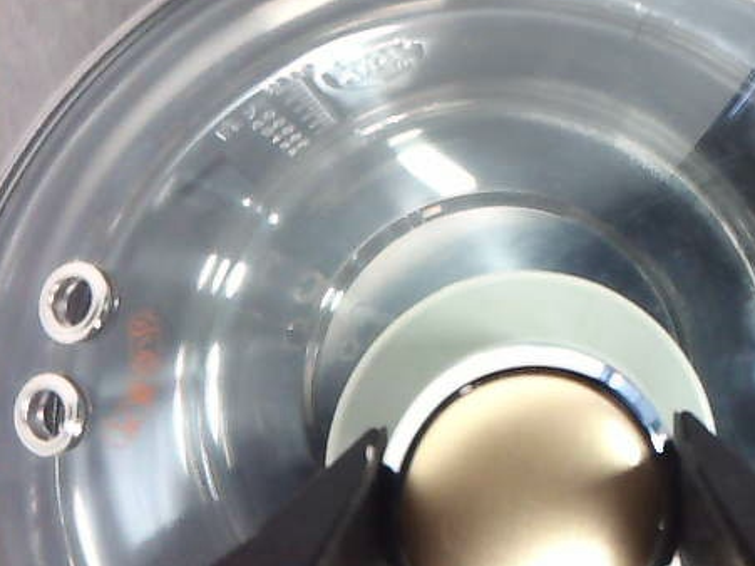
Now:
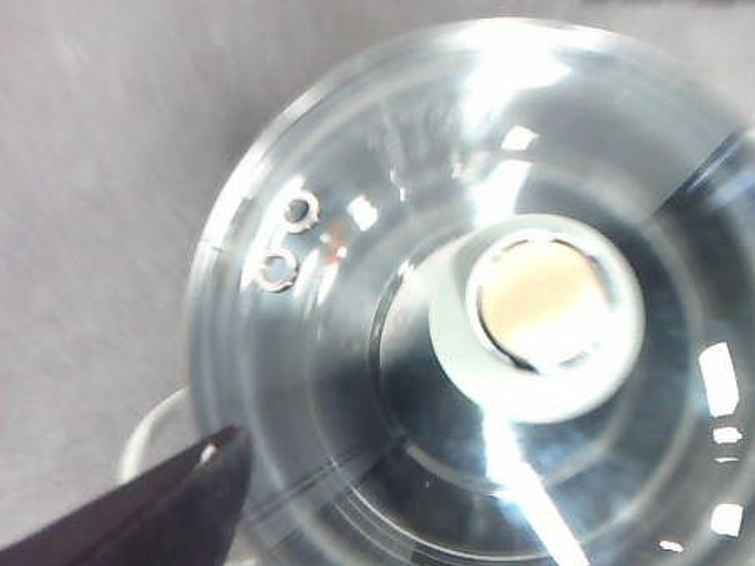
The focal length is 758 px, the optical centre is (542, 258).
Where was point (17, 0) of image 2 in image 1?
out of view
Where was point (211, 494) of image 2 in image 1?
on the gripper
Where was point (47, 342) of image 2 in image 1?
out of view
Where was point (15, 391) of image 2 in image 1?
out of view
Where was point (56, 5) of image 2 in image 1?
out of view
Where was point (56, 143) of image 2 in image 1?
out of view
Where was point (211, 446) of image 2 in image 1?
on the gripper
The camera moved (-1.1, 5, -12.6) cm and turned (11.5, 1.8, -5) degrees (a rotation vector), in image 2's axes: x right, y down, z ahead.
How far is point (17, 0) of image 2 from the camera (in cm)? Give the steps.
Match in image 1: out of view, so can't triangulate
Depth by eye ≈ 44.3 cm
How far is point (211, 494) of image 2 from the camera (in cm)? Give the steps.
Match in image 1: it moves with the camera, so can't triangulate
Depth by eye ≈ 10.5 cm
